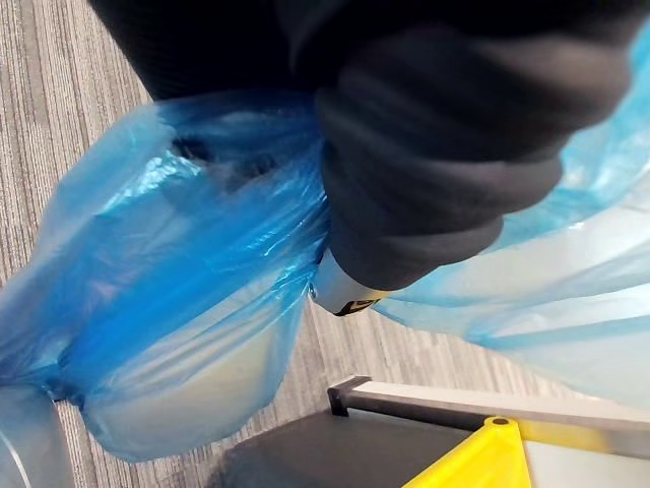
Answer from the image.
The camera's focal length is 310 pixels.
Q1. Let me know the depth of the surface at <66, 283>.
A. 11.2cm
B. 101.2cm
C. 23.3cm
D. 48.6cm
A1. A. 11.2cm

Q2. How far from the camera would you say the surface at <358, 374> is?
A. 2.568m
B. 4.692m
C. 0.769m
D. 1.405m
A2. C. 0.769m

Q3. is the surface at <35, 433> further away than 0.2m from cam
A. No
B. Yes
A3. A. No

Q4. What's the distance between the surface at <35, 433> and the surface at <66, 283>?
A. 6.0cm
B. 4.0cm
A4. A. 6.0cm

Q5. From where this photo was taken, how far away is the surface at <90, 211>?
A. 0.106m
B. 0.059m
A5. A. 0.106m

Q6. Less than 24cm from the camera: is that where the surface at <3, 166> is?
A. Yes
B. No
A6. B. No

